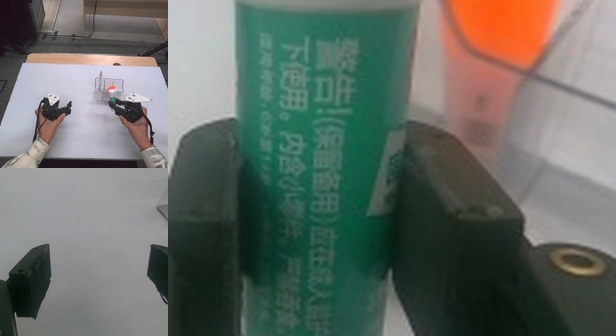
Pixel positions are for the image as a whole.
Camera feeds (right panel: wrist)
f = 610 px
### the depth at the glue stick at (326, 141) (cm)? Tell me briefly.
8.6 centimetres from the camera.

### Which one is less deep in the scene, the spot at pixel (460, 177) or the spot at pixel (597, 40)? Tell me briefly.
The spot at pixel (460, 177) is the nearer one.

### For this image, is the spot at pixel (244, 247) less than 4.2 centimetres away from the camera? (Y/N)
N

### At what distance from the camera does the spot at pixel (547, 323) appear (cm)? Tell me briefly.
Depth: 7.0 centimetres.

